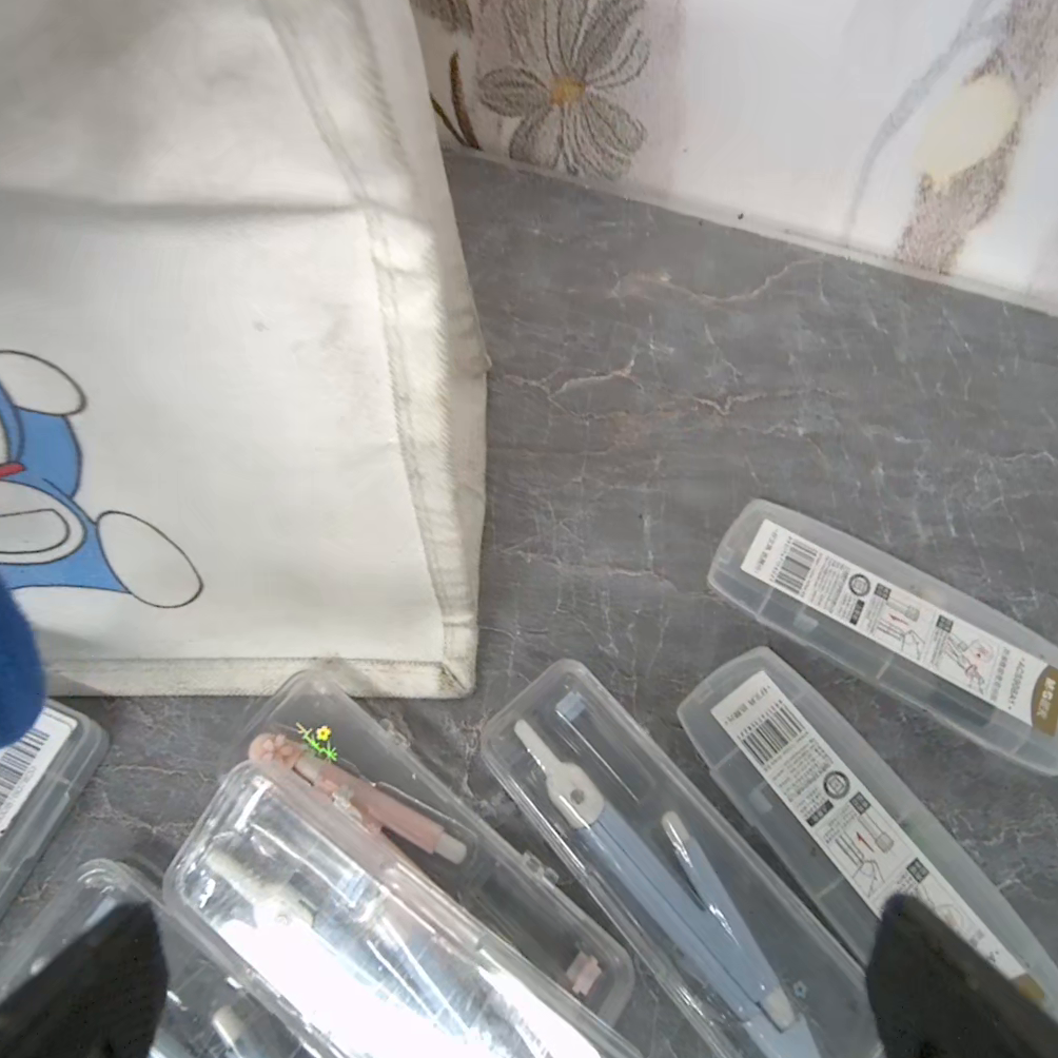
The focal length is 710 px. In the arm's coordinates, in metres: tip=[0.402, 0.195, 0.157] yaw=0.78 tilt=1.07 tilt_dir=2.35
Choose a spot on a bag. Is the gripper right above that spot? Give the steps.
Bag: at (189, 259)
Spot straight below the gripper: (507, 1017)
Error right in the image ~ -0.061 m
Error up in the image ~ 0.104 m
Image right, in the arm's axes = (cos(yaw), sin(yaw)) = (cos(0.78), sin(0.78)) = (0.711, 0.703)
Image up, in the arm's axes = (-sin(yaw), cos(yaw)) = (-0.703, 0.711)
Move = error right * image right + error up * image up = -0.061 * (0.711, 0.703) + 0.104 * (-0.703, 0.711) = (-0.116, 0.031) m
New position = tip + move = (0.402, 0.195) + (-0.116, 0.031) = (0.286, 0.226) m
Length of the move = sqrt((-0.116)**2 + 0.031**2) = 0.120 m
Lined up (within 0.02 m)? 0.120 >= 0.02, so no
